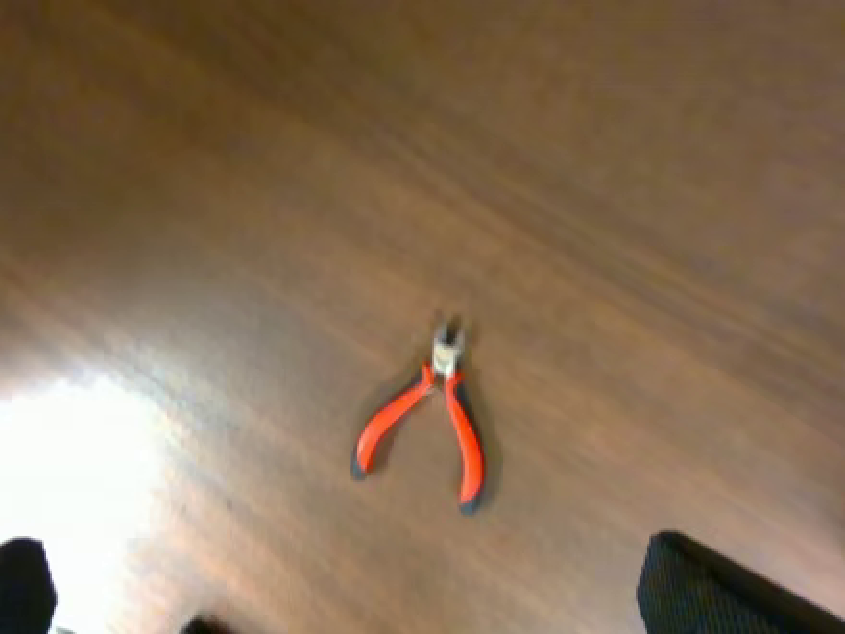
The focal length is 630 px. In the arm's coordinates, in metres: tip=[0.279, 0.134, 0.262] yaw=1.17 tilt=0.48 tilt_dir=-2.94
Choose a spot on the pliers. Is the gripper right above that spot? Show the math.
Pliers: at (440, 367)
Where the gripper would land: (485, 378)
Gap right in the picture ~ -0.025 m
Gap up in the picture ~ 0.007 m
Picture right, in the arm's axes = (cos(yaw), sin(yaw)) = (cos(1.17), sin(1.17)) = (0.390, 0.921)
Picture up, in the arm's axes = (-sin(yaw), cos(yaw)) = (-0.921, 0.390)
Move = gap right * picture right + gap up * picture up = -0.025 * (0.390, 0.921) + 0.007 * (-0.921, 0.390) = (-0.016, -0.020) m
Goal = tip + move = (0.279, 0.134) + (-0.016, -0.020) = (0.263, 0.114) m
Distance to move = sqrt((-0.016)**2 + (-0.020)**2) = 0.026 m
Lined up (within 0.02 m)? 0.026 >= 0.02, so no
